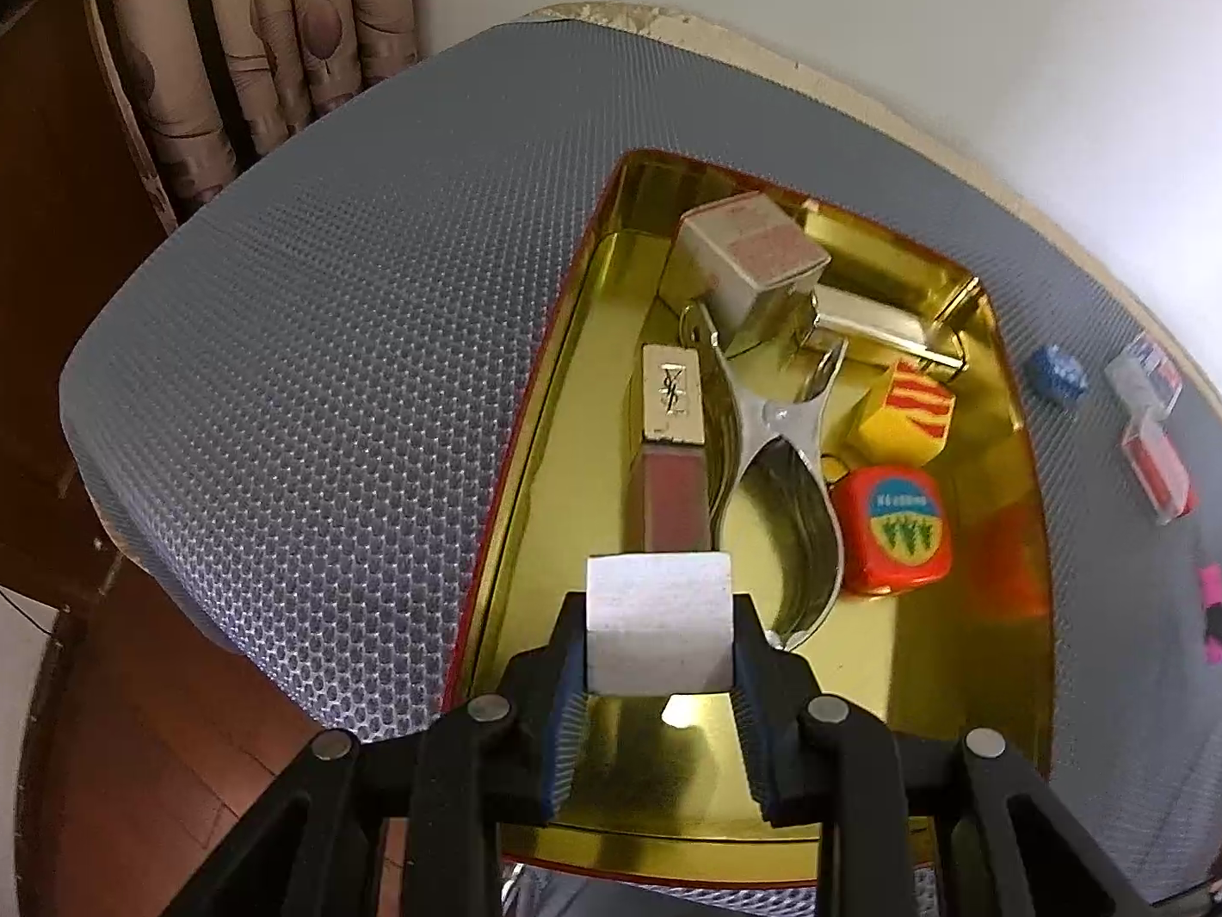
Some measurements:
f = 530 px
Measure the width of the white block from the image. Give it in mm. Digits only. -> 30
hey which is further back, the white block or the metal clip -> metal clip
